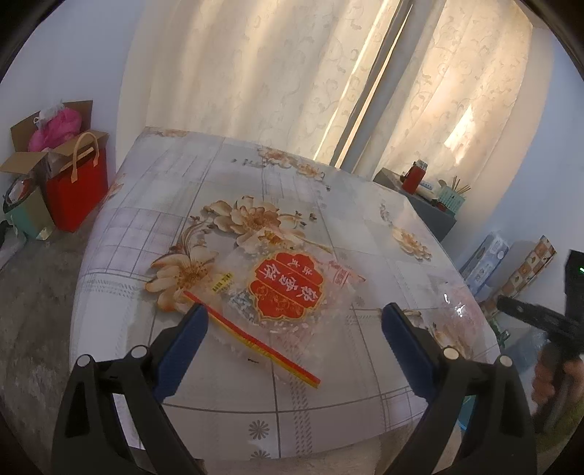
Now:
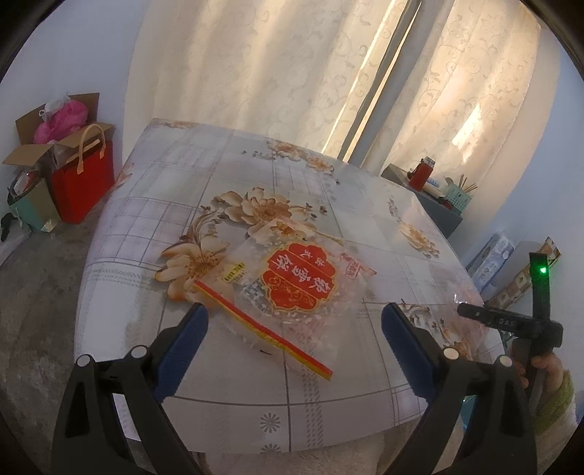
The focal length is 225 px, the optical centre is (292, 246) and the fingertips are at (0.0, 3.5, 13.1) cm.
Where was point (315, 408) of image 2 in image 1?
[303, 415]
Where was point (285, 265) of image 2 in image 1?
[272, 274]
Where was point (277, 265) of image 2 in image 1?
[264, 275]
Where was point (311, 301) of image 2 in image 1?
[299, 310]
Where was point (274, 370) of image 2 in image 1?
[262, 378]
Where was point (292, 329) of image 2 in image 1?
[280, 337]
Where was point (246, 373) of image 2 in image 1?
[234, 382]
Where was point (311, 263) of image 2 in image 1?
[298, 272]
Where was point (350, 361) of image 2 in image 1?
[339, 368]
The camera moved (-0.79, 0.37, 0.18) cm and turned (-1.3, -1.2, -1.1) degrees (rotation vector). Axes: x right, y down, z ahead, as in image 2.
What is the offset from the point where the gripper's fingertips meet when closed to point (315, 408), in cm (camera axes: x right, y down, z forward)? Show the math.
In image 1: (303, 415)
Lens distortion: too large to triangulate
Depth ~ 13.5 cm
Right of the camera ~ 1.7 cm
Down from the camera ~ 12.0 cm
Offset = (right, down, depth) - fingertips = (1.7, 12.0, 13.5) - (0.0, 3.5, 13.1) = (1.7, 8.5, 0.4) cm
Would the fingertips close on that exact spot? no
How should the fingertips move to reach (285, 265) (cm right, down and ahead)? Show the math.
In image 1: (272, 274)
Lens distortion: small
Corrected for the turn = (272, 274) rotated by (1.3, 1.2, 1.1) degrees = (276, 268)
Shift in x = 276 - 285 = -9 px, too small to triangulate
Depth ~ 20.3 cm
Right of the camera = (x - centre x) * depth / focal length = (285 - 292) * 20.3 / 225 = -0.6 cm
Down from the camera = (y - centre y) * depth / focal length = (265 - 246) * 20.3 / 225 = 1.7 cm
Offset = (right, down, depth) - fingertips = (-0.6, 1.7, 20.3) - (0.0, 3.5, 13.1) = (-0.6, -1.8, 7.2) cm
Would the fingertips close on that exact spot? no
